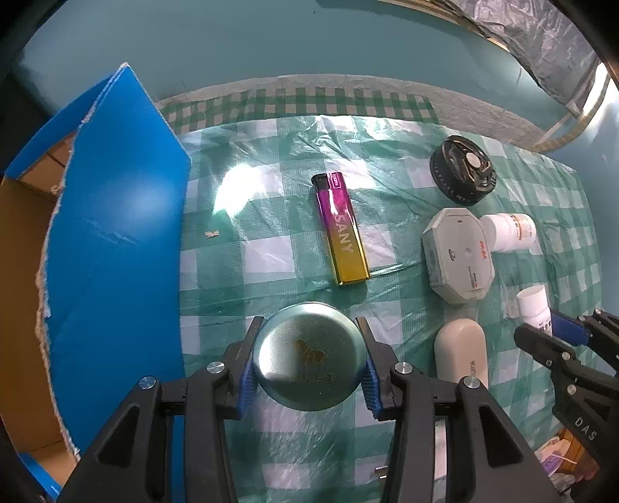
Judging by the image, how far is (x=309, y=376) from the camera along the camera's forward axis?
0.261 ft

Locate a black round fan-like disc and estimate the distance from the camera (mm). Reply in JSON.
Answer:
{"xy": [462, 174], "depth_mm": 144}

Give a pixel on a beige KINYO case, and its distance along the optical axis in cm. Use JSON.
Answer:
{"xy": [460, 356], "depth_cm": 11.7}

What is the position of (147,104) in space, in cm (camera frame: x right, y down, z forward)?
(-9.7, -9.4, 9.5)

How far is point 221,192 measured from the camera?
16.7cm

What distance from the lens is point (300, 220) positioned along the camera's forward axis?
162 mm

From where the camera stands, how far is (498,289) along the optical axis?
15.0cm

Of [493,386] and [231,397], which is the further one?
[493,386]

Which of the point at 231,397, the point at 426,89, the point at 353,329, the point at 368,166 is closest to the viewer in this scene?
the point at 231,397

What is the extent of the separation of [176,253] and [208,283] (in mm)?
33

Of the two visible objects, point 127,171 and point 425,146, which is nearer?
point 127,171

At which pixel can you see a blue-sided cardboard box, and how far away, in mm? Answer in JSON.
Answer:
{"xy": [116, 240], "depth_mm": 86}

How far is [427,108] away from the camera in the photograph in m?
0.571

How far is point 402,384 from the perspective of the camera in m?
0.068

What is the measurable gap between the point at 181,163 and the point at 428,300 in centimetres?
21.0

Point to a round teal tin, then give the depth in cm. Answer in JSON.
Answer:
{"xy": [308, 356], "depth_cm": 8.1}

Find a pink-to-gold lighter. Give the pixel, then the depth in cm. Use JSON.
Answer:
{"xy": [342, 232], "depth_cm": 15.0}

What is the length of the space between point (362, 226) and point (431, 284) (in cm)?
6.4

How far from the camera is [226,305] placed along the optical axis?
150 mm

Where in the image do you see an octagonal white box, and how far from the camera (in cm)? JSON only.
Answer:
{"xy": [459, 257], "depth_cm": 13.6}

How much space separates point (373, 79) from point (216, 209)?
70.5 centimetres

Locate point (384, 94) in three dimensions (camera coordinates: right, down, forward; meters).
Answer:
(0.239, -0.521, 0.581)

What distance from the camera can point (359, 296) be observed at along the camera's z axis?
151mm
